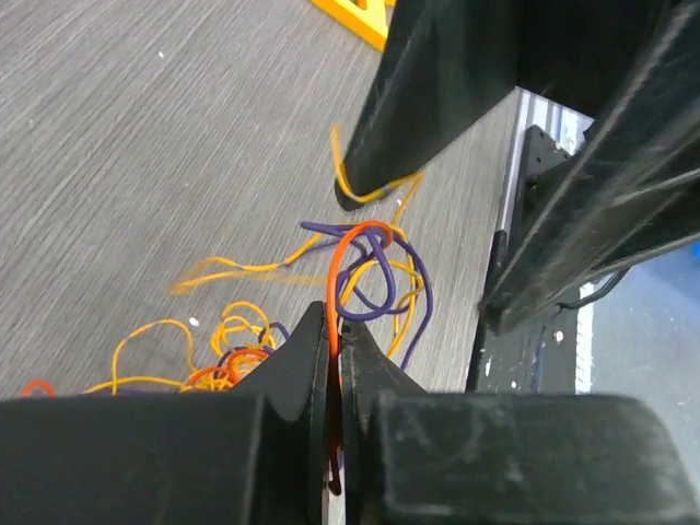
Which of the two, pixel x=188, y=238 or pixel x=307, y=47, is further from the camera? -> pixel x=307, y=47
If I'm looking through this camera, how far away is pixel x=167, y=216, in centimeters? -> 26.5 centimetres
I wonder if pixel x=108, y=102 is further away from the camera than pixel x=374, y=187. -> yes
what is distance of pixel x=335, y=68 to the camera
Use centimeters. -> 38.4 centimetres
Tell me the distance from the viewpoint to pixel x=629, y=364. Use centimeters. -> 46.6 centimetres
